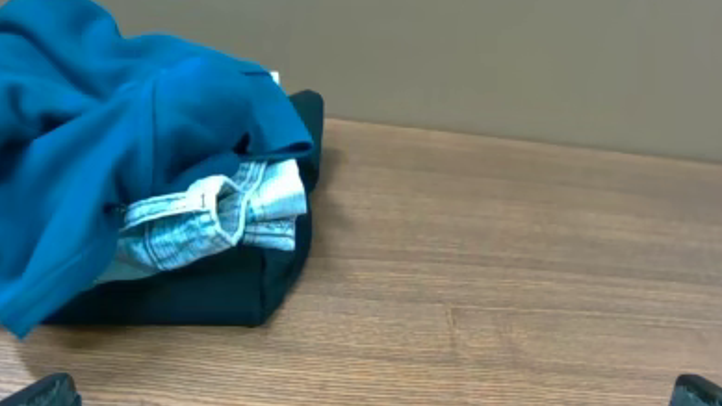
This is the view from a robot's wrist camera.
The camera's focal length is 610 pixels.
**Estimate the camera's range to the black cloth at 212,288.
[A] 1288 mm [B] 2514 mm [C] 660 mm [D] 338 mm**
[D]

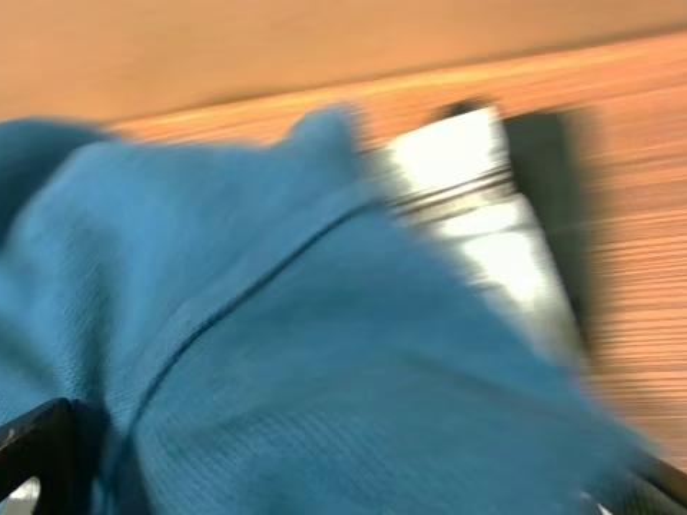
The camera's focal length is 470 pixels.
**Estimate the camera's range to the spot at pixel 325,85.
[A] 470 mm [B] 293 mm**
[B]

